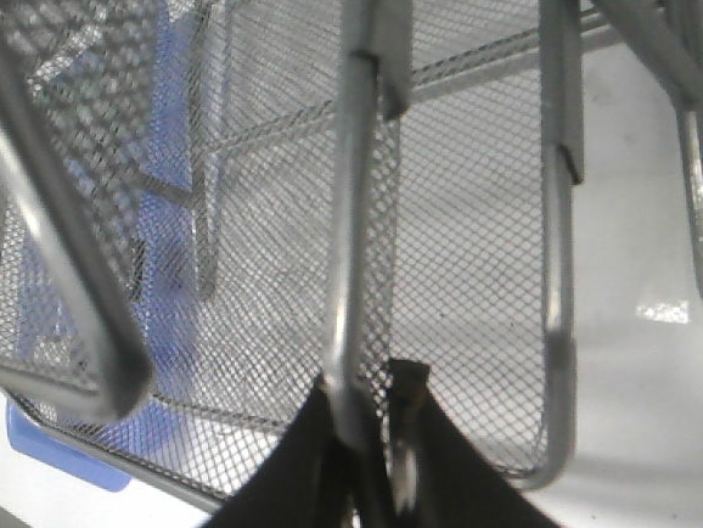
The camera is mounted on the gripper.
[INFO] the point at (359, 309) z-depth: 90 mm
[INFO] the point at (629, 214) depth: 196 mm
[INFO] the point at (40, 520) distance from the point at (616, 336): 502 mm
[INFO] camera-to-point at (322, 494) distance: 76 mm
